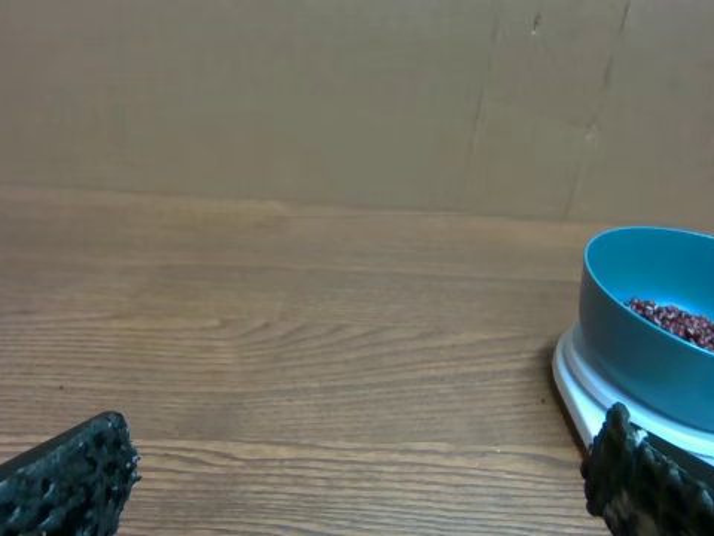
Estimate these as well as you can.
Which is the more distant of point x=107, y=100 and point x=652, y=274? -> Point x=107, y=100.
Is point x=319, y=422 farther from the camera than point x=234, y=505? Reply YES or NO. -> YES.
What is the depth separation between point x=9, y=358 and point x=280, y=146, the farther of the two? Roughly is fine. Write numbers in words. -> Twenty-four centimetres.
